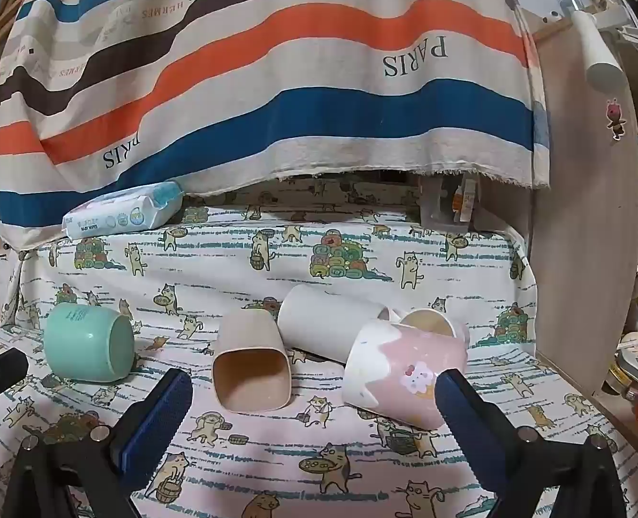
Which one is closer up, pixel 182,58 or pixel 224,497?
Pixel 224,497
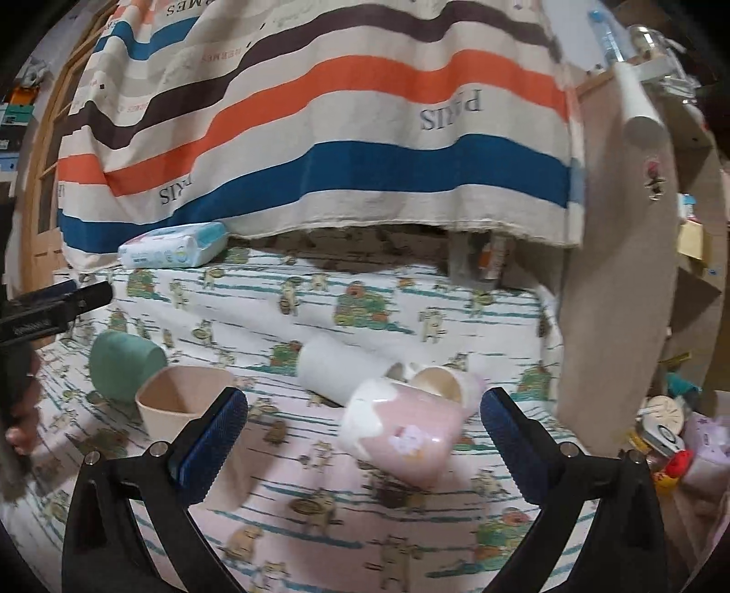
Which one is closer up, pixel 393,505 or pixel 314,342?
Pixel 393,505
